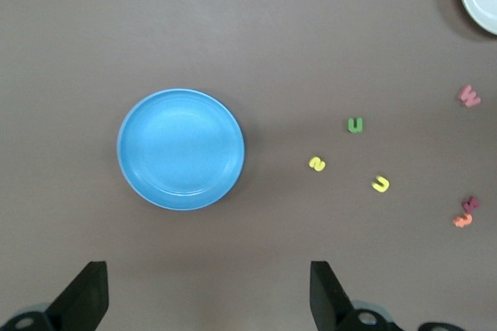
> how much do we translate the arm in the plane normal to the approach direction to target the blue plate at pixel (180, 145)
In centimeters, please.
Left: 7 cm, up: 2 cm.
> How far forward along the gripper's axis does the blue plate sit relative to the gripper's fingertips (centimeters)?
40 cm.
